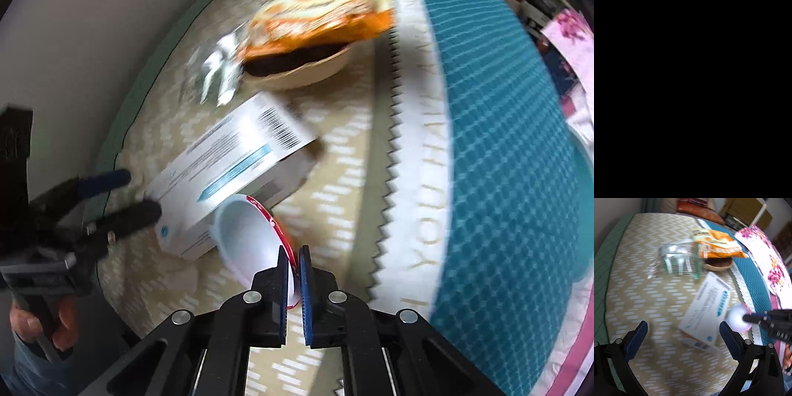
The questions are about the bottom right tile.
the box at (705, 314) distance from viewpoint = 16.8 cm
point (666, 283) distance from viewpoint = 16.4 cm
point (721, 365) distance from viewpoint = 14.1 cm
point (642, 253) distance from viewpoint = 17.0 cm
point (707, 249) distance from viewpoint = 17.0 cm
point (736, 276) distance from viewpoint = 25.3 cm
